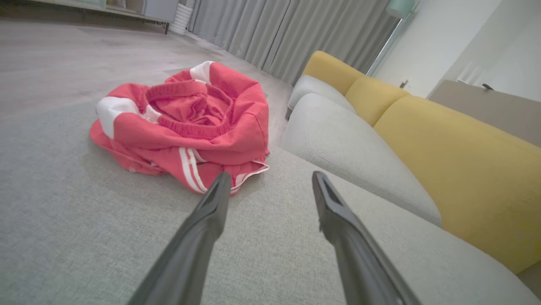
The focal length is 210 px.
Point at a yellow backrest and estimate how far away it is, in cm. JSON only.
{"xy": [474, 165], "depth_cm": 72.5}
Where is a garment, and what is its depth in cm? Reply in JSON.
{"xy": [183, 127], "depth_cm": 23.8}
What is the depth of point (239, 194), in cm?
26.2
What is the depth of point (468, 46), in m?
1.44
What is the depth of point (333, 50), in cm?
320.7
